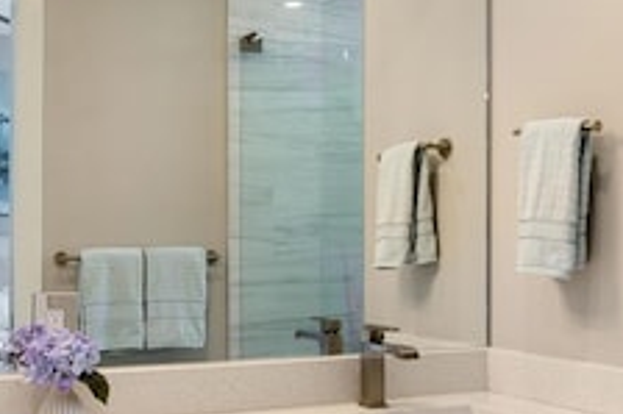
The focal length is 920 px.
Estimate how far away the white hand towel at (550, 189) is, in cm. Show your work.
Edges: (556, 118), (554, 279)
Actual size: about 35.6 cm
Size in pixels = sqrt((556 - 554)^2 + (279 - 118)^2) = 161 px
Distance = focal length * actual size / size in pixels = 920 * 35.6 / 161 = 203.4 cm
